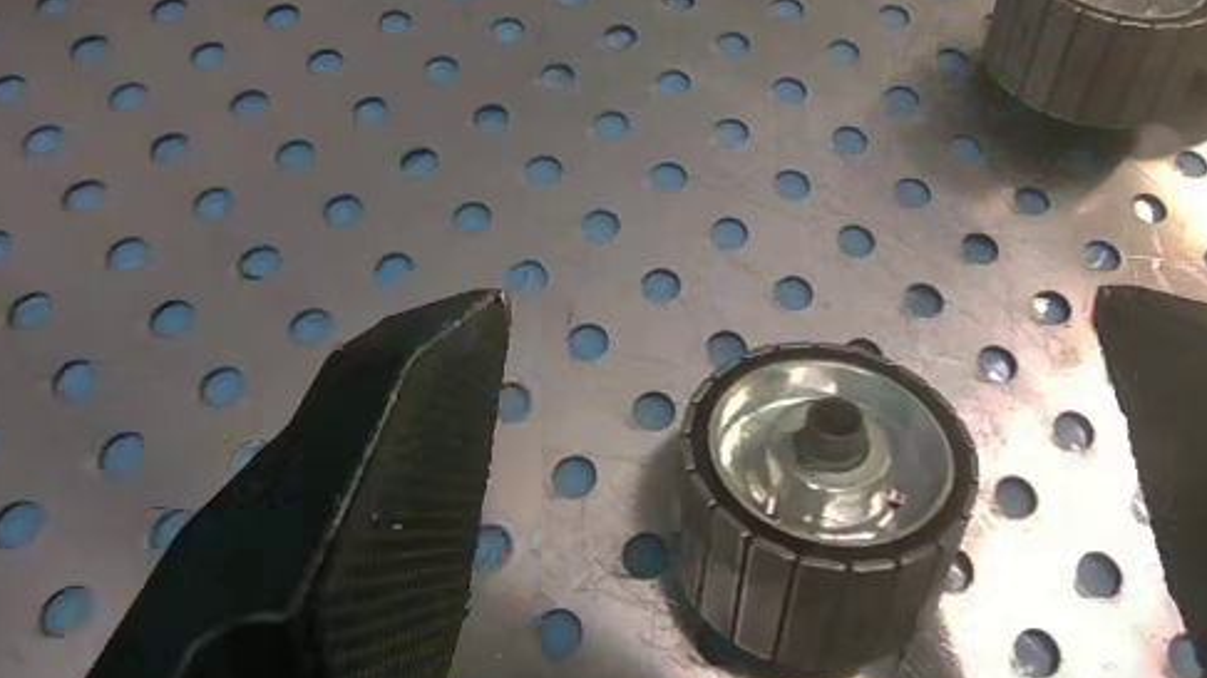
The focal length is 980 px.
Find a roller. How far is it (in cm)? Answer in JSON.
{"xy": [825, 502], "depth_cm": 11.3}
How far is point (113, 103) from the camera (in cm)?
17.0
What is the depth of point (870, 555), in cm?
10.7
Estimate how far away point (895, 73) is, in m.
0.186
